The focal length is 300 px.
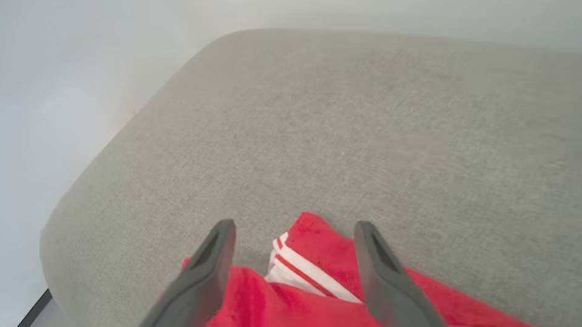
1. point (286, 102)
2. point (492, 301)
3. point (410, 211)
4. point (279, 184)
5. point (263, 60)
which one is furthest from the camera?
point (263, 60)

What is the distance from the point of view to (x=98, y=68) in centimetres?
82.4

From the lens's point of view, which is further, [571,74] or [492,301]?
[571,74]

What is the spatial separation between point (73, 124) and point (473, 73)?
927mm

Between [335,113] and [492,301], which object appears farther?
[335,113]

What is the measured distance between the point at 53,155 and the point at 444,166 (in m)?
0.940

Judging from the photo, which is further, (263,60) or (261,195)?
(263,60)

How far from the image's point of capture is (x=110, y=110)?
0.882 m

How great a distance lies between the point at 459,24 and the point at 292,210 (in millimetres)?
392

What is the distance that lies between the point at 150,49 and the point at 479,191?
0.967 meters

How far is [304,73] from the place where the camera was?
390mm

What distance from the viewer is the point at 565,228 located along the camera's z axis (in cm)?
18.0

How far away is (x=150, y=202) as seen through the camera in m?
0.358

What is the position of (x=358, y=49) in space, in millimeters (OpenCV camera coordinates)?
(84, -141, 382)

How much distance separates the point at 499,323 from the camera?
162mm

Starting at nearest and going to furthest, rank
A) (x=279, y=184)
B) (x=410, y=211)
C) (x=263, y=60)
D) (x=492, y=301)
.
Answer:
1. (x=492, y=301)
2. (x=410, y=211)
3. (x=279, y=184)
4. (x=263, y=60)

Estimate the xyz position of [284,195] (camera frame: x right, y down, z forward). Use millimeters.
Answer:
(-5, 30, 278)

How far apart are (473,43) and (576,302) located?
0.262m

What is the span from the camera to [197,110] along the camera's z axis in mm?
436

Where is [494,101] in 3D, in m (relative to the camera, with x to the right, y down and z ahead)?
(0.173, -0.053, 0.258)

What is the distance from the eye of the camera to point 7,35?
65.8cm

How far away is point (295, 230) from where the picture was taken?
240mm

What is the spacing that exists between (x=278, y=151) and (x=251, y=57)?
228 millimetres
